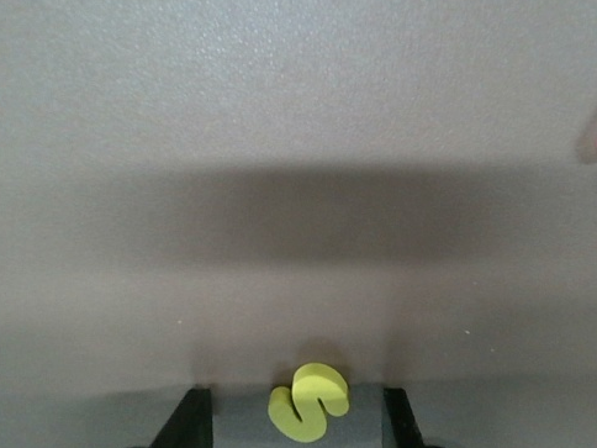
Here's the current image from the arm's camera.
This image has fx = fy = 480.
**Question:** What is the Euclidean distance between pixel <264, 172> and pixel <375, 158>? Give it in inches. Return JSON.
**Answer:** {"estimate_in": 1.3}

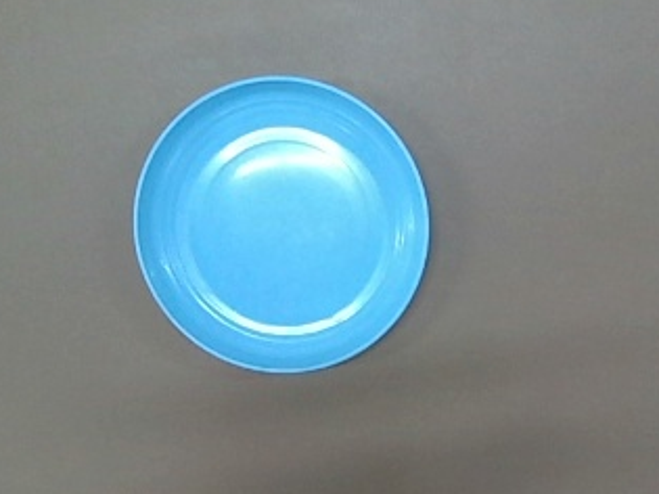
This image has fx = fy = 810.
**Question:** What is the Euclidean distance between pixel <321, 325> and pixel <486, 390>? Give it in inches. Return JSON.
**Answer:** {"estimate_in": 5.1}

